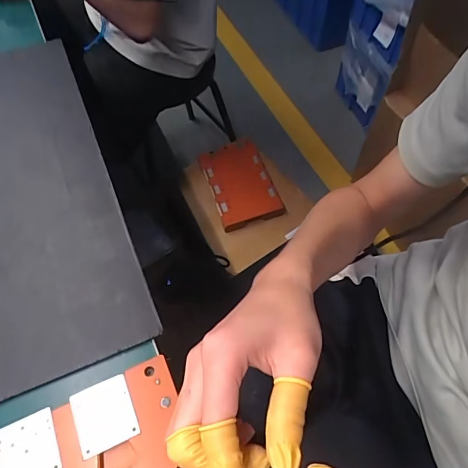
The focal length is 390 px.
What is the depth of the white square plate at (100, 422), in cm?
30.5
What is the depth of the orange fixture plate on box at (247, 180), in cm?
111.6
